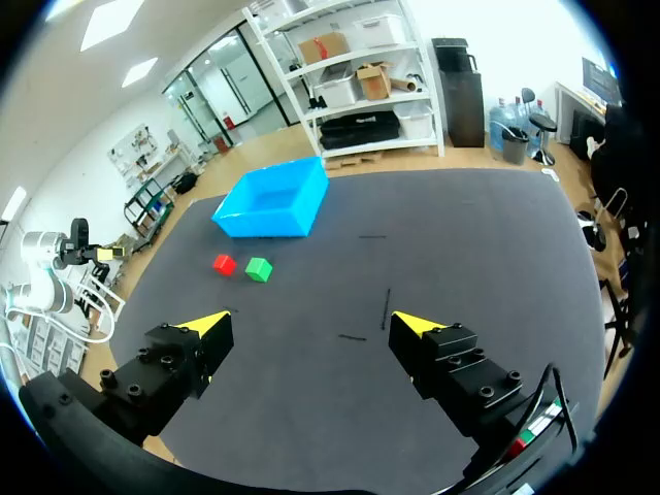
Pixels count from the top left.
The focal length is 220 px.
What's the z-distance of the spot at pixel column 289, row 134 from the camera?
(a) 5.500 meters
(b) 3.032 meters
b
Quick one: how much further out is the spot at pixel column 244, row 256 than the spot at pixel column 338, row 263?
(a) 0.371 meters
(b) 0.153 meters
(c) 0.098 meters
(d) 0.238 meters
c
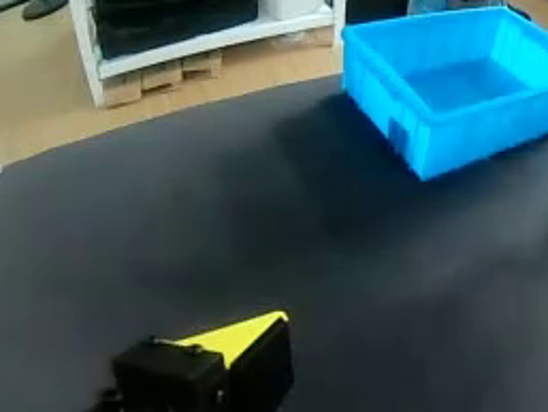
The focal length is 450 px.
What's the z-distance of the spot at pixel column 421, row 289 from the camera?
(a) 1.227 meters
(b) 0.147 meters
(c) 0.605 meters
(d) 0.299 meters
d
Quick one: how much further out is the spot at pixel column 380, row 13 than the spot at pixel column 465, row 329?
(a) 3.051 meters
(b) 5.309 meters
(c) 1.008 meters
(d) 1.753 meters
d
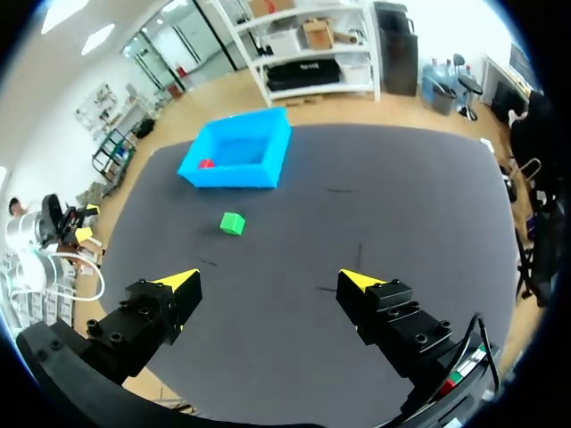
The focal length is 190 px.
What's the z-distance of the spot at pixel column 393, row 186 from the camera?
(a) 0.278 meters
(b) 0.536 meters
a
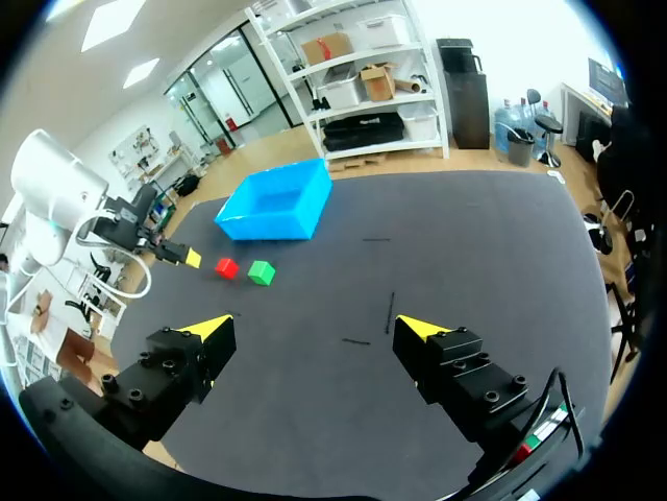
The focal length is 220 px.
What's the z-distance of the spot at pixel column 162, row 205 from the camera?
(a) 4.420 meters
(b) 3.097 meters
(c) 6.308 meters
b
